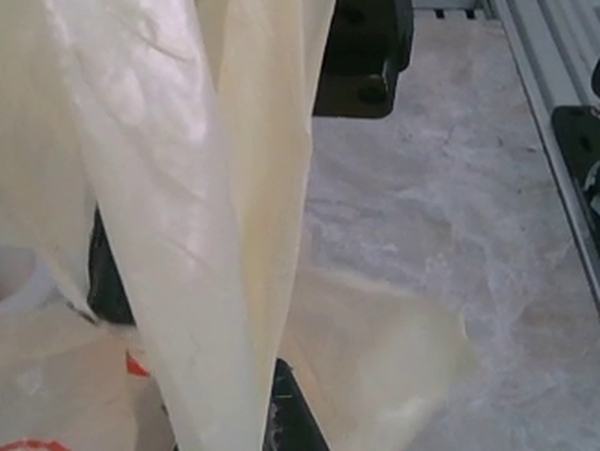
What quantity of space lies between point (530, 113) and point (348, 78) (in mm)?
448

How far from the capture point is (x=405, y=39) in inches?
7.29

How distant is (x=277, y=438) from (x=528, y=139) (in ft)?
1.764

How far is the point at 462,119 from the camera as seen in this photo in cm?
58.7

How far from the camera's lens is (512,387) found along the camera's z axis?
43.9cm

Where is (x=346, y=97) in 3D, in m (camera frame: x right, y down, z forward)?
(0.012, -0.034, 0.189)

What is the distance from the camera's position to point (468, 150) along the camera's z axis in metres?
0.563

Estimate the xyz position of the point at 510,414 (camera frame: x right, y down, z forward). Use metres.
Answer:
(0.117, 0.105, 0.428)

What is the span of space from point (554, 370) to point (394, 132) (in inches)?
8.47

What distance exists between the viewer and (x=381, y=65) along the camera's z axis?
0.181m

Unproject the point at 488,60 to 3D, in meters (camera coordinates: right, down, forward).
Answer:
(0.164, -0.145, 0.637)

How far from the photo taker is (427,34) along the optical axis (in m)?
0.659

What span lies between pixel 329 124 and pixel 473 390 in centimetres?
23.7

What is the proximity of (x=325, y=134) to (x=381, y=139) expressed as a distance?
4.3 centimetres

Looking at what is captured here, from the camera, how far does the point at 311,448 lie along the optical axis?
72 millimetres

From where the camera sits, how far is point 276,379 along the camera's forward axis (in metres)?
0.086

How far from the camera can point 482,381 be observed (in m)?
0.440

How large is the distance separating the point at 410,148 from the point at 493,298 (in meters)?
0.140
